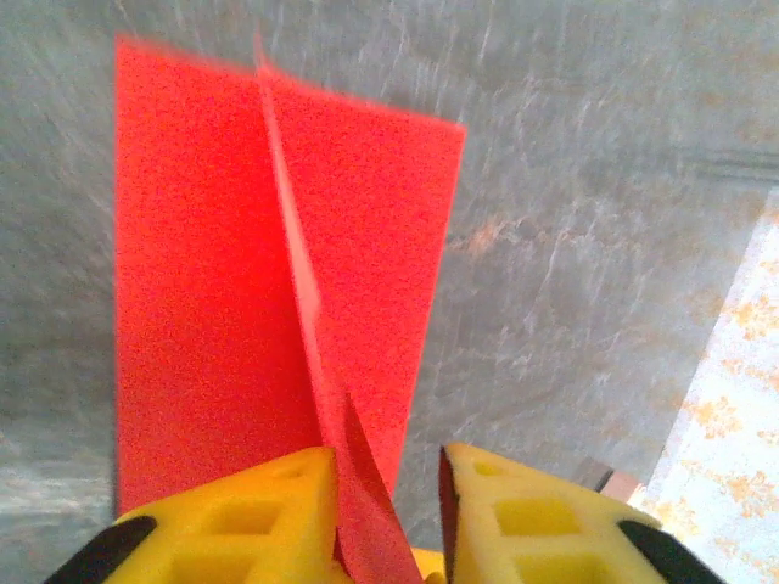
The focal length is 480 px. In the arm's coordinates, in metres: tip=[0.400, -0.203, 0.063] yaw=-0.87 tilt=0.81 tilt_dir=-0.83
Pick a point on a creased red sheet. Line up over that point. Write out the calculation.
Creased red sheet: at (272, 319)
Going straight down, the gripper lands at: (266, 383)
Offset right in the picture ≈ 0.005 m
Offset up in the picture ≈ 0.017 m
Picture right, in the arm's axes = (cos(yaw), sin(yaw)) = (cos(-0.87), sin(-0.87)) = (0.645, -0.764)
Picture up, in the arm's axes = (-sin(yaw), cos(yaw)) = (0.764, 0.645)
Move = offset right × picture right + offset up × picture up = 0.005 × (0.645, -0.764) + 0.017 × (0.764, 0.645) = (0.016, 0.007) m
Goal = tip + move = (0.400, -0.203) + (0.016, 0.007) = (0.416, -0.196) m
Distance to move = √(0.016² + 0.007²) = 0.017 m
Lined up to begin with (within 0.02 m)? 0.017 < 0.02, so yes
